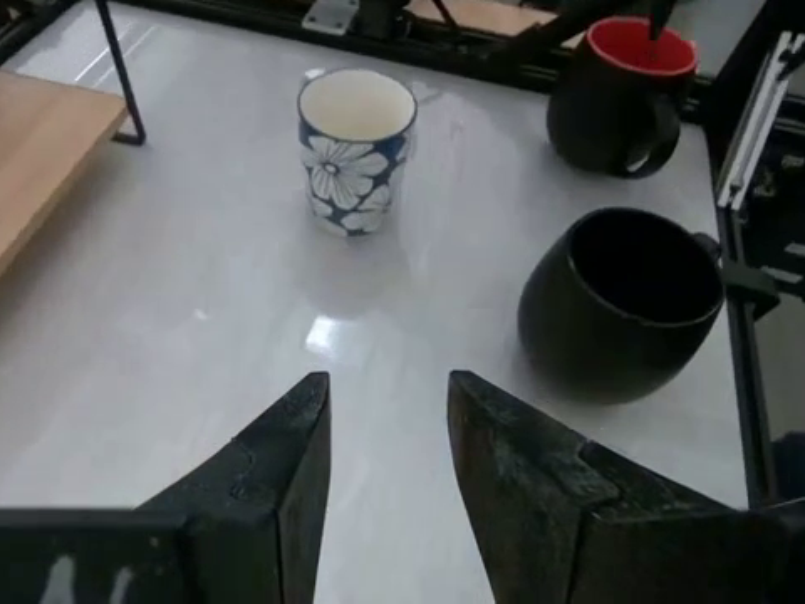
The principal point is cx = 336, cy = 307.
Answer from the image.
What are the camera-frame x, y, z coordinates of the whitish coffee mug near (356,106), in centimeters? The axes are x right, y down, z forward.
(1.4, -14.2, 38.3)

